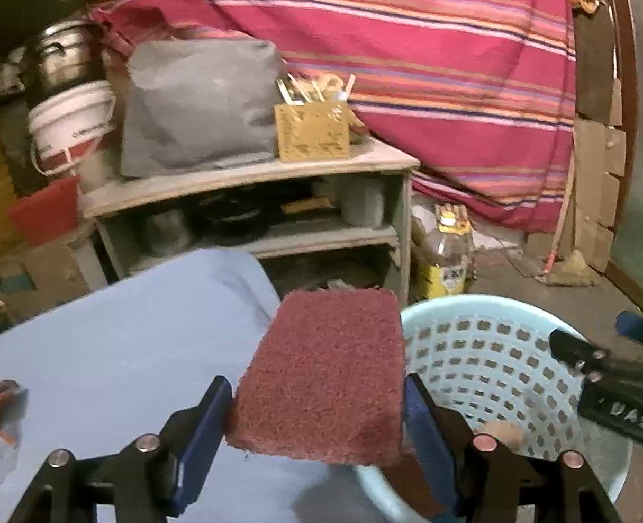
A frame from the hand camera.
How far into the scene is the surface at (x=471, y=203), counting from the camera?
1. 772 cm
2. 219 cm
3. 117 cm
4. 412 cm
3
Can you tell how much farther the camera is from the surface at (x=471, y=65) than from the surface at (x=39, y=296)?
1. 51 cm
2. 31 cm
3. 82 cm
2
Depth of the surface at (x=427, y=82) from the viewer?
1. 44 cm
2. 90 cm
2
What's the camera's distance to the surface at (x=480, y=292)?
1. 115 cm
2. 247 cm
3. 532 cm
1
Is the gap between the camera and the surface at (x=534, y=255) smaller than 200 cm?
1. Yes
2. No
1
